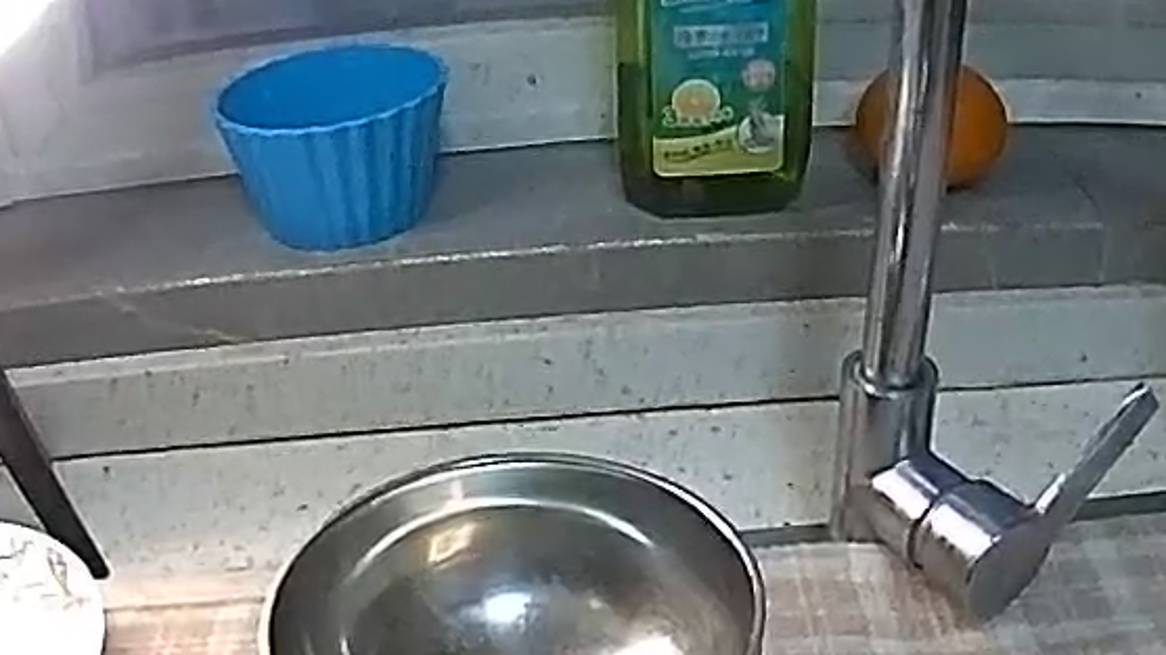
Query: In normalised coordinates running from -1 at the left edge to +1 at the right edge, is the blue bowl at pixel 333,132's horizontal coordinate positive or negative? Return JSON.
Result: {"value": "negative"}
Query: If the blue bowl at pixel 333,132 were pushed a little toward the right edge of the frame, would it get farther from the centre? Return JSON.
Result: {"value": "no"}
